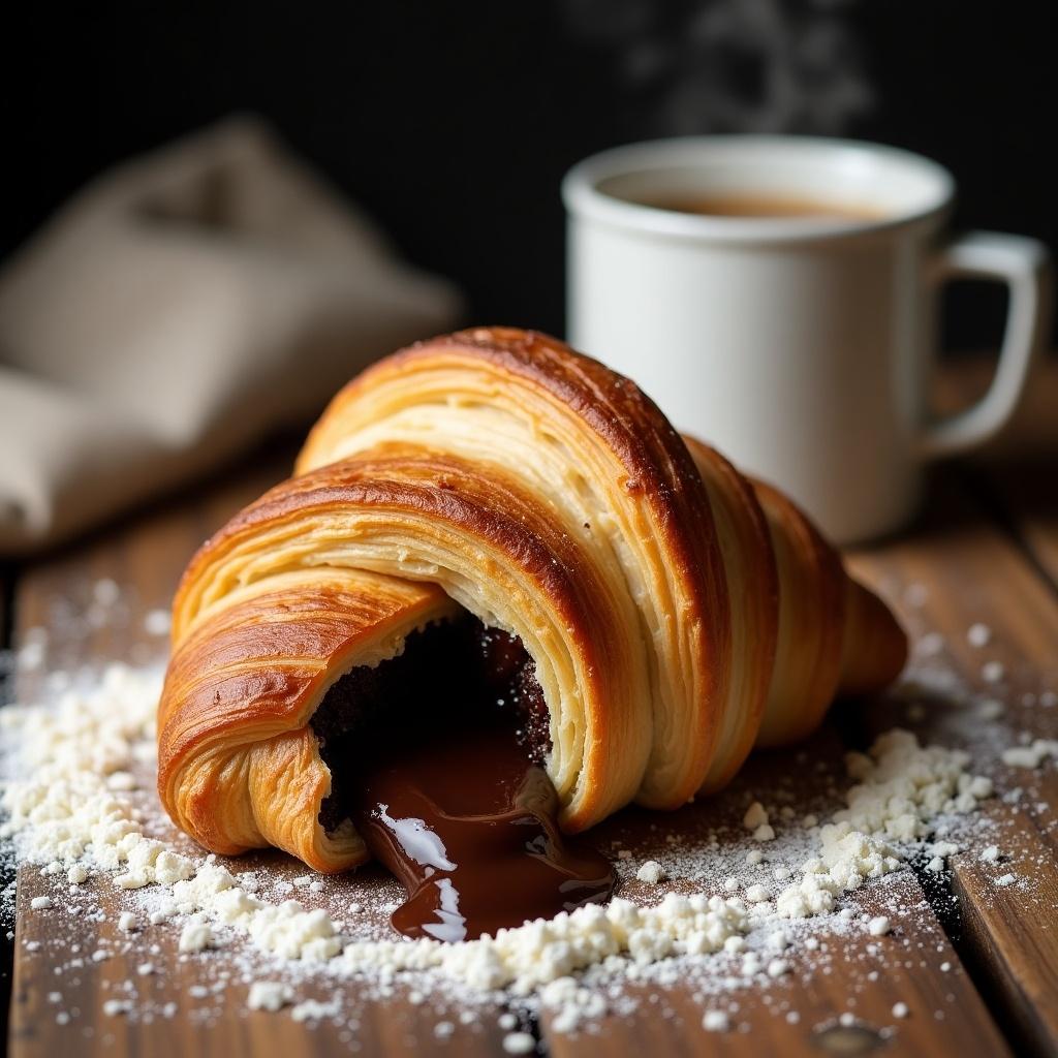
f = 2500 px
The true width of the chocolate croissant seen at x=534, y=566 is 9cm.
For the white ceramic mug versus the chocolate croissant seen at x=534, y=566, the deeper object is the white ceramic mug.
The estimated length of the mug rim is 9cm.
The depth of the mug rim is 52cm.
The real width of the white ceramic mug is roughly 7cm.
